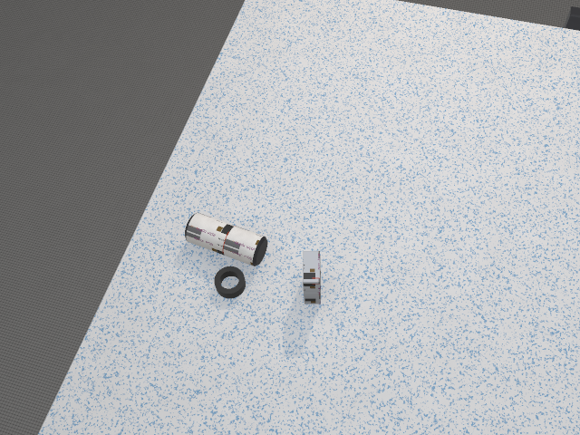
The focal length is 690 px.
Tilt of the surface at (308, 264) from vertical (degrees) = 89
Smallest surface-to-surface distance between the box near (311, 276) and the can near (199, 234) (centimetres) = 8
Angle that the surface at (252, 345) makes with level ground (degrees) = 0
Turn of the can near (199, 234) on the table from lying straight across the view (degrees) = 23
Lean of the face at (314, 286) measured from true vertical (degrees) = 1
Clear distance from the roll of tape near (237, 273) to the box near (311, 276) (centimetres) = 10
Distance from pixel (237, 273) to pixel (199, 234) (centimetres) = 9
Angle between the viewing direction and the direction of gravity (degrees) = 31
